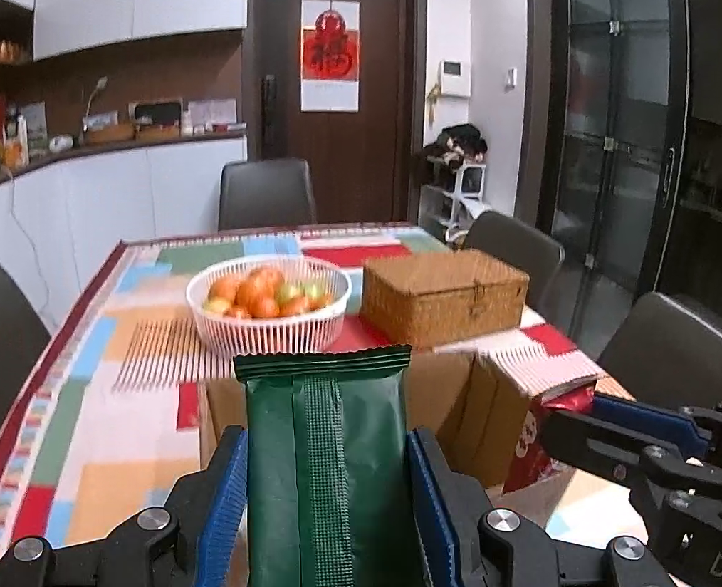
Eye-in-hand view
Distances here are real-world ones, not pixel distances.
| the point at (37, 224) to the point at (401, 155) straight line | 2.0 m. |
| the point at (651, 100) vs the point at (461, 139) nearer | The point at (651, 100). |
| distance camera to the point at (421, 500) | 0.1 m. |
